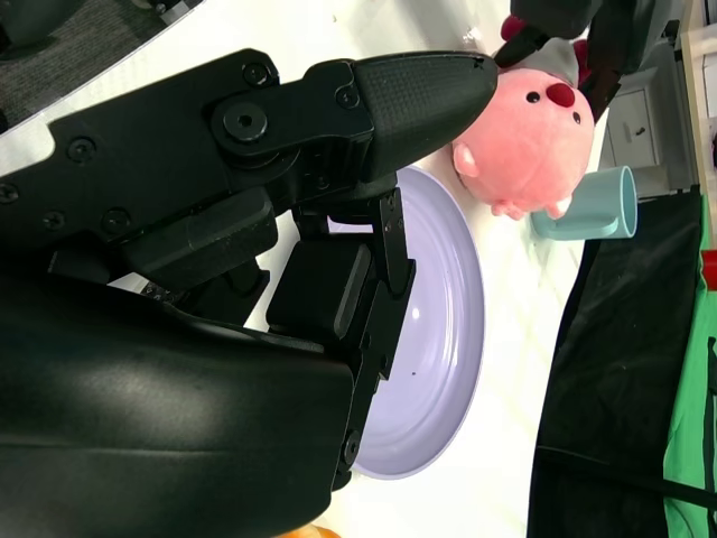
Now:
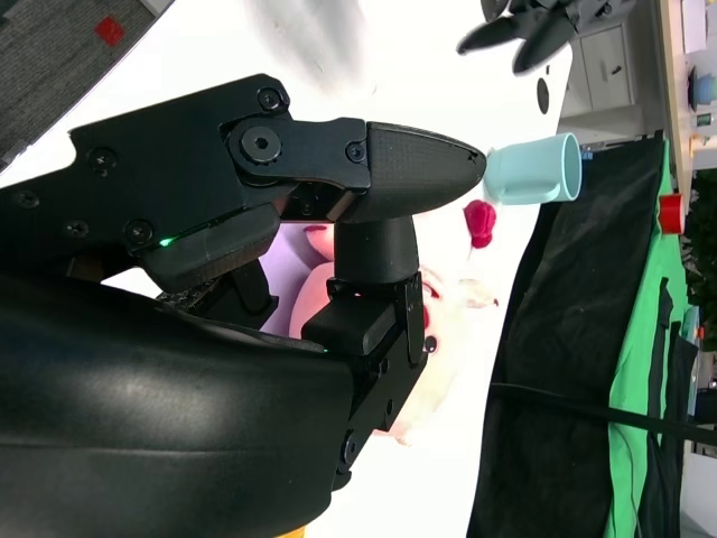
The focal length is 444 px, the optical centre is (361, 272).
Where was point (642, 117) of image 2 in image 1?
[667, 178]
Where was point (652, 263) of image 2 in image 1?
[699, 321]
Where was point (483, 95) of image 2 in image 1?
hidden
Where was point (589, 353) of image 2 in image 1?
[635, 416]
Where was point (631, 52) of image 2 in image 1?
[654, 115]
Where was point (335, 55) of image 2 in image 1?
hidden
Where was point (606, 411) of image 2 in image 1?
[658, 484]
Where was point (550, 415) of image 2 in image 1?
[594, 484]
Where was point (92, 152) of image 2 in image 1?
on the gripper
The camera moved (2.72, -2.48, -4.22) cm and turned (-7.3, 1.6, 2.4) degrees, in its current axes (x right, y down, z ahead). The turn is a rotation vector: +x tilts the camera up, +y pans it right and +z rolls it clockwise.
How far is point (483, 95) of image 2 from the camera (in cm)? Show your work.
Match in image 1: hidden, so can't triangulate
Depth by eye ≈ 56.6 cm
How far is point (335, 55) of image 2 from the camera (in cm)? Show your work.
Match in image 1: hidden, so can't triangulate
Depth by eye ≈ 35.4 cm
